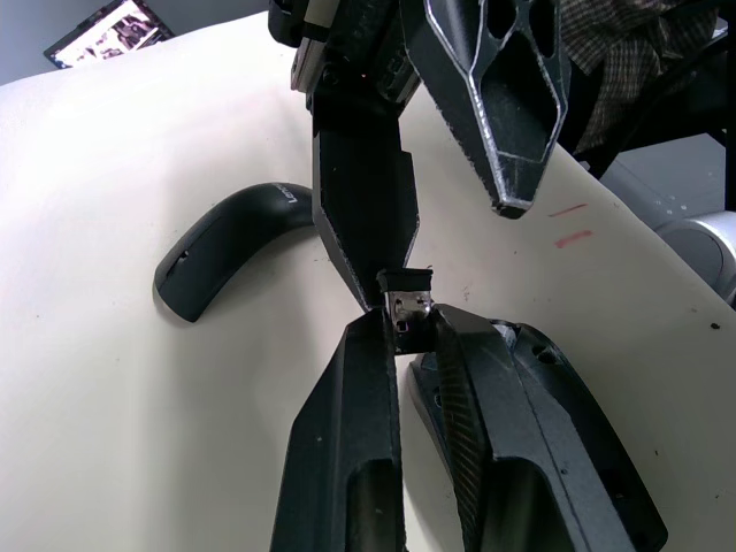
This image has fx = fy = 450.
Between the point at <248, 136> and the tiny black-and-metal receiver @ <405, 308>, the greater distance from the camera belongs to the point at <248, 136>.
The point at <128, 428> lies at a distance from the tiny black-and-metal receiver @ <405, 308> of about 18 centimeters.
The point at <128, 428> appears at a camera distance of 22 centimeters.
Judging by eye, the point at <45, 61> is 83 centimeters from the camera.
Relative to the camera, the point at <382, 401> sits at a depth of 7 centimeters.
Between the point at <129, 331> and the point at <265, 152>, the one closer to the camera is the point at <129, 331>.
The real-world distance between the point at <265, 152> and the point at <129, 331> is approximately 17 centimeters.
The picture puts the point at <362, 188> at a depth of 13 centimeters.
